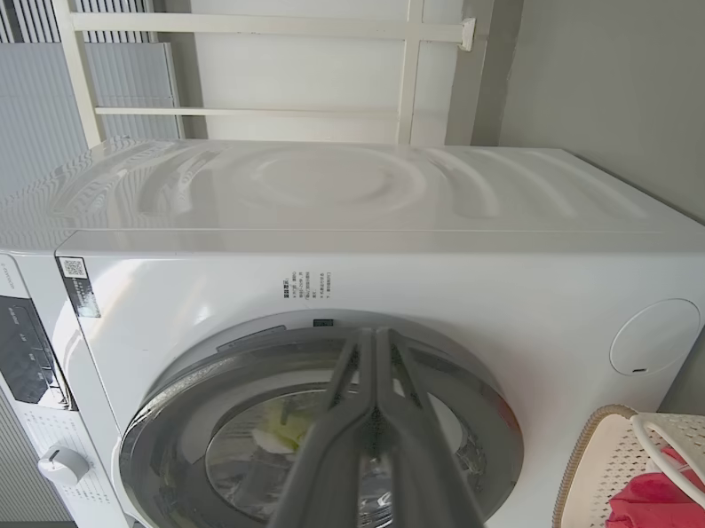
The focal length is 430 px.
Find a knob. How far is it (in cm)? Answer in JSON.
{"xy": [64, 465], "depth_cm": 46.6}
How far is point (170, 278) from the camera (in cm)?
36.8
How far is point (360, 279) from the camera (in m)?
0.377
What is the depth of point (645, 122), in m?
0.577
